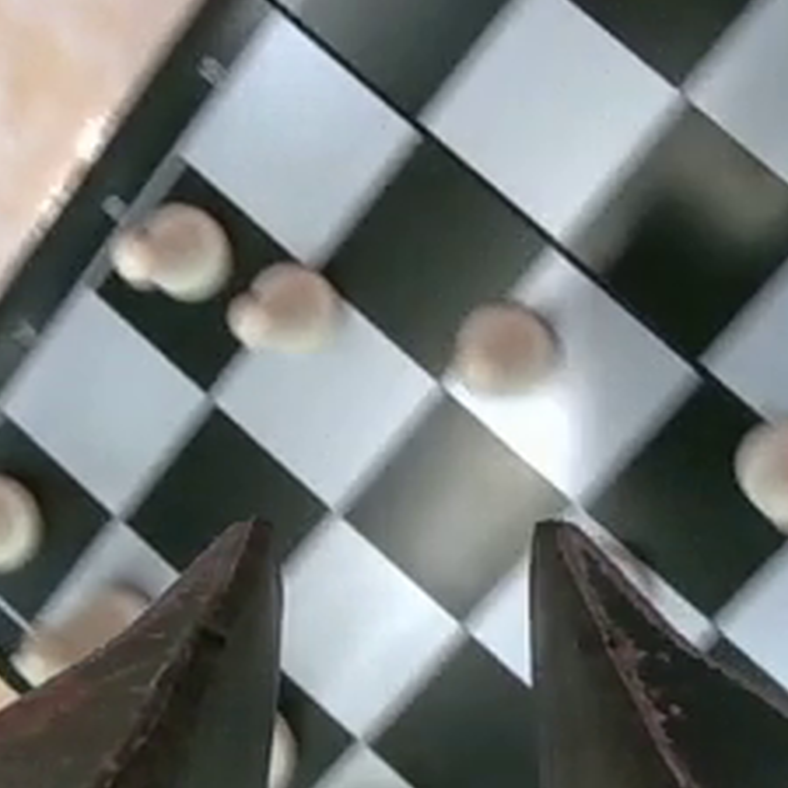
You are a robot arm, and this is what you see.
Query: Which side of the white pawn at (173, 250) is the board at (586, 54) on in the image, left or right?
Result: right
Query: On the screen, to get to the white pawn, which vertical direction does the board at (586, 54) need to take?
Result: down
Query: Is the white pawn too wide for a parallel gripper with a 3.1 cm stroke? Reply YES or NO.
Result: NO
